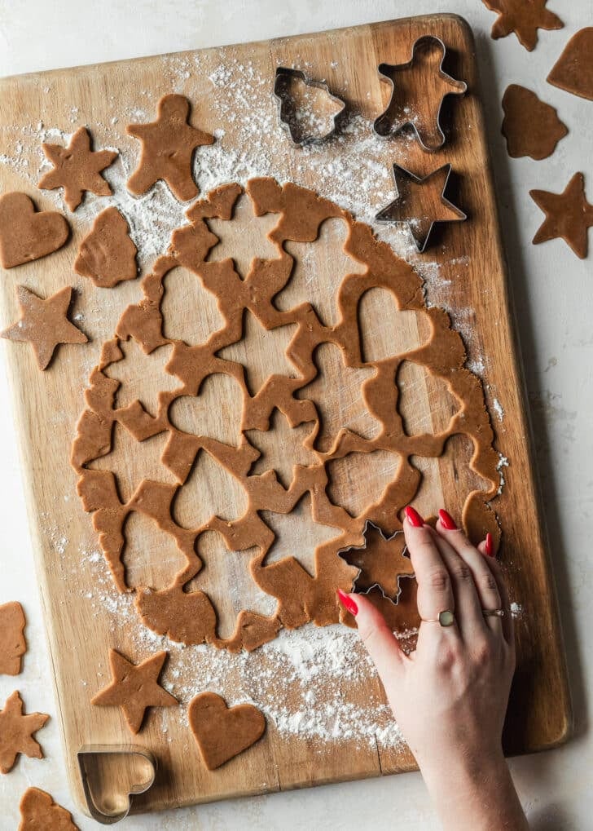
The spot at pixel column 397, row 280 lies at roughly 831 millimetres from the camera.
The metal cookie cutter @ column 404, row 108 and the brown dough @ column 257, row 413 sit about 232 millimetres from each other.
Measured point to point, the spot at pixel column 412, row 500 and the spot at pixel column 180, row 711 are 217 millimetres apart.
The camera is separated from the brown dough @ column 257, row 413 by 832 millimetres.
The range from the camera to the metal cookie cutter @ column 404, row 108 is 832 millimetres.
